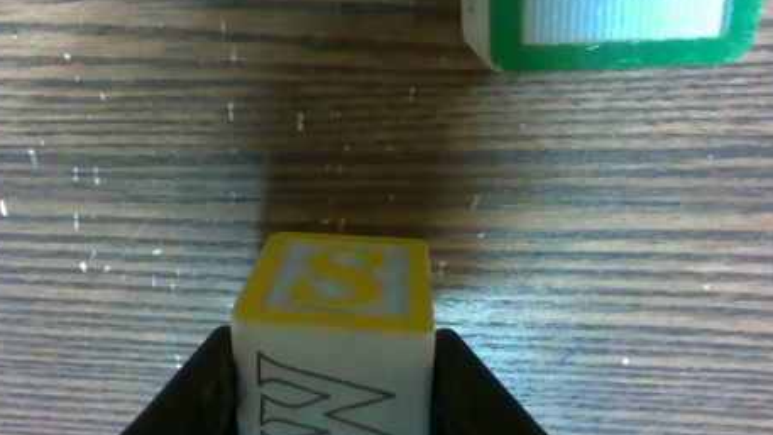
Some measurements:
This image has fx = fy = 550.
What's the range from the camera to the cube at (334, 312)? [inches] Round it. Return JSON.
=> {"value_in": 3}
